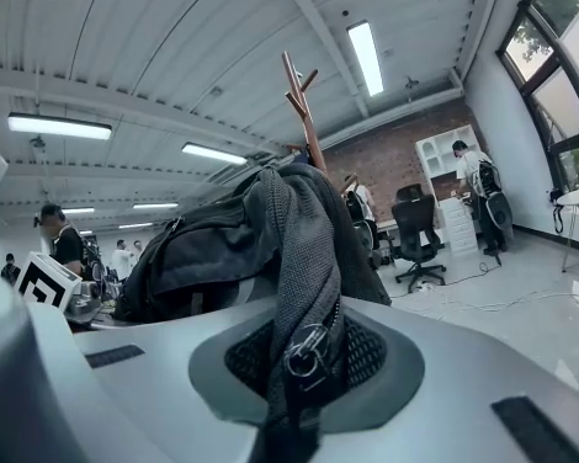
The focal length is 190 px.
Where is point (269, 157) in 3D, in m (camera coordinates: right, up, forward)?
(-0.476, 1.632, 3.907)

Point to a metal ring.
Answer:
[301,356]

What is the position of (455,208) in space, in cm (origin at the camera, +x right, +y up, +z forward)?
(241.3, 26.6, 209.1)

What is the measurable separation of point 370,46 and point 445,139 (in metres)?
2.179

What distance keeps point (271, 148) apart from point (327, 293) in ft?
12.801

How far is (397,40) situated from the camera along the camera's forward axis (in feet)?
4.203

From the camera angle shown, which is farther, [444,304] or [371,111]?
[371,111]

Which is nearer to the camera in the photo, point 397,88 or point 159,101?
point 159,101

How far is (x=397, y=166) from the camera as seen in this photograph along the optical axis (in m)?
2.882

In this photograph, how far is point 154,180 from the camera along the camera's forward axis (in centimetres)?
349.5

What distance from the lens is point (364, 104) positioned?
2.433 meters

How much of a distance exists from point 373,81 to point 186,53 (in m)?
2.114

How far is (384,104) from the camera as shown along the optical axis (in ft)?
8.583

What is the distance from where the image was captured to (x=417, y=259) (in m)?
1.742

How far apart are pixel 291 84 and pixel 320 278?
26.81 inches

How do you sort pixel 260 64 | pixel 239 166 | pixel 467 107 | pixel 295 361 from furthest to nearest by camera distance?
pixel 239 166 → pixel 467 107 → pixel 260 64 → pixel 295 361

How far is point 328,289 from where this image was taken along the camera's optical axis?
90mm

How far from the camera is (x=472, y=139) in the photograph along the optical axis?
197.9 centimetres
